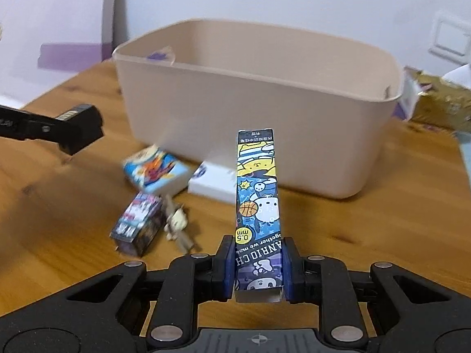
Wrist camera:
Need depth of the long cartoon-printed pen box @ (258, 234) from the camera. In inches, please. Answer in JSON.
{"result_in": 5}
